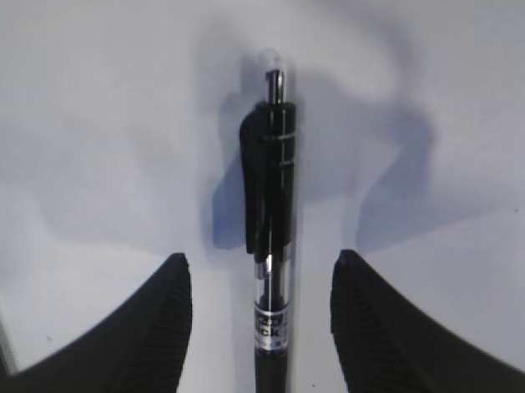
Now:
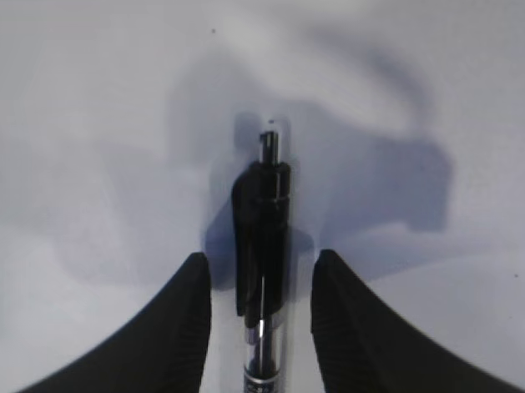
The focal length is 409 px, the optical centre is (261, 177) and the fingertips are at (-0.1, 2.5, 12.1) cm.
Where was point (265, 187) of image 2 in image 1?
[272, 125]
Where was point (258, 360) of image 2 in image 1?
[267, 294]
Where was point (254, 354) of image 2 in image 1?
[264, 288]
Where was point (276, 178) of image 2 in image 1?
[282, 116]
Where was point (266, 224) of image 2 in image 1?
[273, 161]
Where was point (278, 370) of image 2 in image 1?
[287, 304]
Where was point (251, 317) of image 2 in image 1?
[260, 254]
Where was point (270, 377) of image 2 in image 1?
[279, 310]
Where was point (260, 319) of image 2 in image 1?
[269, 254]
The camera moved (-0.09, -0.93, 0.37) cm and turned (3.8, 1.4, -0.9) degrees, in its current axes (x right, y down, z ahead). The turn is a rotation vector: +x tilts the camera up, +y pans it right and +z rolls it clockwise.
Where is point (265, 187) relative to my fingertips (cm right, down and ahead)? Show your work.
In image 1: (272, 125)
Lens distortion: small
With the camera's turn undone = (272, 125) rotated by (-3.8, -1.4, 0.9) degrees = (263, 152)
Parallax in y = 152 − 187 = -35 px
Pixels from centre = 152 − 177 = -25 px
Depth = (focal length × move down − pixels from centre × move ahead) ÷ parallax = (409 × (-0.93) − (-25) × 0.37) ÷ (-35) = (-380.37 − (-9.25)) ÷ (-35) = -371.12 ÷ (-35) = 10.6 cm
Right of the camera = (x − centre x) × depth ÷ focal length = (265 − 261) × 10.6 ÷ 409 = 0.1 cm
Down from the camera = (y − centre y) × depth ÷ focal length = (187 − 177) × 10.6 ÷ 409 = 0.3 cm
Offset = (right, down, depth) − fingertips = (0.1, 0.3, 10.6) − (-0.1, 2.5, 12.1) = (0.2, -2.2, -1.5) cm
Would the fingertips close on that exact spot? no
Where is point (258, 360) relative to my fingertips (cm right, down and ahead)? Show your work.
In image 1: (267, 294)
Lens distortion: small
With the camera's turn undone = (267, 294) rotated by (-3.8, -1.4, 0.9) degrees = (255, 324)
Parallax in y = 324 − 360 = -36 px
Pixels from centre = 324 − 177 = 147 px
Depth = (focal length × move down − pixels from centre × move ahead) ÷ parallax = (409 × (-0.93) − 147 × 0.37) ÷ (-36) = (-380.37 − 54.39) ÷ (-36) = -434.76 ÷ (-36) = 12.1 cm
Right of the camera = (x − centre x) × depth ÷ focal length = (258 − 261) × 12.1 ÷ 409 = -0.1 cm
Down from the camera = (y − centre y) × depth ÷ focal length = (360 − 177) × 12.1 ÷ 409 = 5.4 cm
Offset = (right, down, depth) − fingertips = (-0.1, 5.4, 12.1) − (-0.1, 2.5, 12.1) = (0.0, 2.9, 0.0) cm
Would the fingertips close on that exact spot? no
